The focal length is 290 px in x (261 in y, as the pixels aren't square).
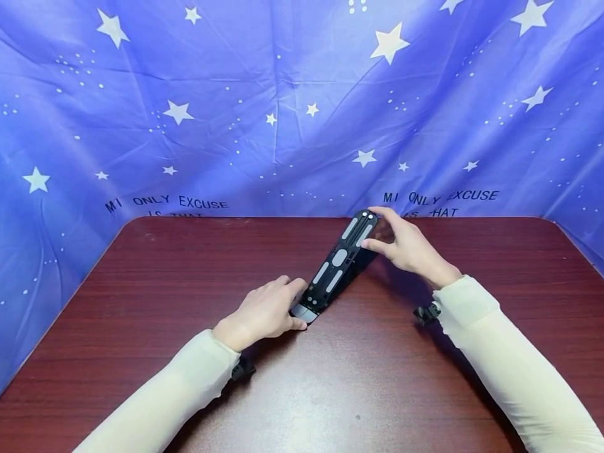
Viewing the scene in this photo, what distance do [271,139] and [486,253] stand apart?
491 mm

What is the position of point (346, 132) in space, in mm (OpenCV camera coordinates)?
(77, -180, 503)

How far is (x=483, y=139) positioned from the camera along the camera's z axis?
0.52 m

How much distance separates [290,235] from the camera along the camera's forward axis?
0.66 metres

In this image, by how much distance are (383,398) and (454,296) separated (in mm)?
190

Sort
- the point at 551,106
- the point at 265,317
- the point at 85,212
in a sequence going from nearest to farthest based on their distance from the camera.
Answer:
the point at 265,317, the point at 551,106, the point at 85,212

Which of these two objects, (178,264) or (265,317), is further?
(178,264)

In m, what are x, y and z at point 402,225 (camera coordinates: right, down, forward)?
(0.158, -0.001, 0.452)

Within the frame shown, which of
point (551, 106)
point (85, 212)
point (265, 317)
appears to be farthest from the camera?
point (85, 212)

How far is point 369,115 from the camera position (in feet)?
1.57

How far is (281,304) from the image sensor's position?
1.413 ft

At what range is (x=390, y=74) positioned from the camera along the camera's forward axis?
0.41 m

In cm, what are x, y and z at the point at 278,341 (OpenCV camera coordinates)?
(-3.7, 20.6, 47.6)

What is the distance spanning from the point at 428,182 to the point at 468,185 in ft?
0.28

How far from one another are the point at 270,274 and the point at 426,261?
11.86 inches

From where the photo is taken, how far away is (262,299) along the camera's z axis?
432 mm

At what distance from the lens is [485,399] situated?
0.40 m

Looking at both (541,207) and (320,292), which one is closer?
(320,292)

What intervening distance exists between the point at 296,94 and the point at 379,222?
275mm

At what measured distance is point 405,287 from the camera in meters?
0.54

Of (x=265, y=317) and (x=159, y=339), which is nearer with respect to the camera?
(x=265, y=317)

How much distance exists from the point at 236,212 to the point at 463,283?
0.50 meters

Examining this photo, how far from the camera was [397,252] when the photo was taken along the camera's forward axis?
44.3 centimetres
